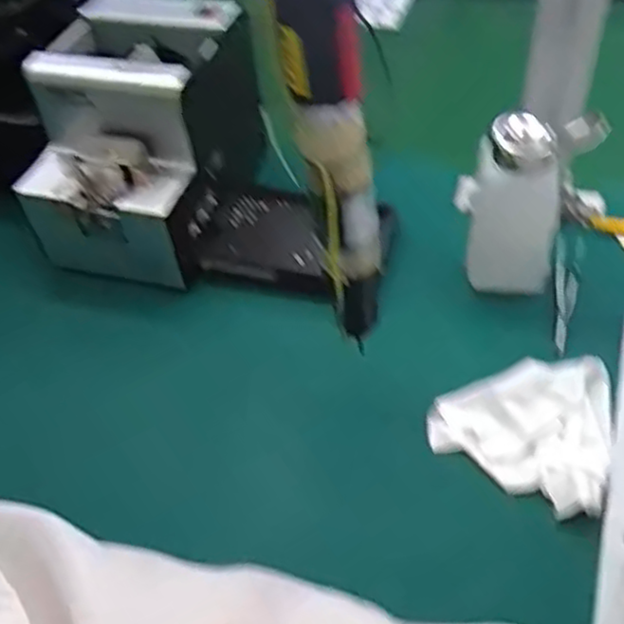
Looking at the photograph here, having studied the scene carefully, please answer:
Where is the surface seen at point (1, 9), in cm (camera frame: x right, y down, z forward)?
(-31.2, -30.4, 74.9)

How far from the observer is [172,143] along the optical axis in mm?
560

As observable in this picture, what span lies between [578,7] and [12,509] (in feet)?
1.413

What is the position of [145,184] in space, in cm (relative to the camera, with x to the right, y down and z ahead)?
(-12.0, -9.2, 53.8)

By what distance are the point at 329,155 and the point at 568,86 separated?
233mm

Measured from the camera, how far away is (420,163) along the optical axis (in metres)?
0.962

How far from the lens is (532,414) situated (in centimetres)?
45.9

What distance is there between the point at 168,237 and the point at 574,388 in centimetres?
29.6

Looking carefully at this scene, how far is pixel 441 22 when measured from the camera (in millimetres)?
927

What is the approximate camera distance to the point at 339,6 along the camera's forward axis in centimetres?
29.3

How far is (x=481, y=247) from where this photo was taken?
1.719 ft

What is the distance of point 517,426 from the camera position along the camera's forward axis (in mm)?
458

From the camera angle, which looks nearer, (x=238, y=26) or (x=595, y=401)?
(x=595, y=401)

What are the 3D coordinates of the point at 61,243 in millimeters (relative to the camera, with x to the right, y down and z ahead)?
(-196, -54, 585)

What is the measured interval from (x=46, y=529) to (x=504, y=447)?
288mm

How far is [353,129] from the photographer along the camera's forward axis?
1.121ft

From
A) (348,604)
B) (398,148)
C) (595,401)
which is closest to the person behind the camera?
(348,604)

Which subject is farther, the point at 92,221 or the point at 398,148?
the point at 398,148

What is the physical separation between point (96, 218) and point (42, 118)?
11.3 centimetres

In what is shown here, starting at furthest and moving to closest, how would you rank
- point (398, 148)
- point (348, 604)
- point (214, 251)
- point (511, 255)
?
1. point (398, 148)
2. point (214, 251)
3. point (511, 255)
4. point (348, 604)

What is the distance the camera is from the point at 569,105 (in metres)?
0.507

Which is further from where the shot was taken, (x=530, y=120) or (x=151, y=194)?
(x=151, y=194)

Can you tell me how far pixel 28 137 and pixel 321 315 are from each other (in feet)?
0.970
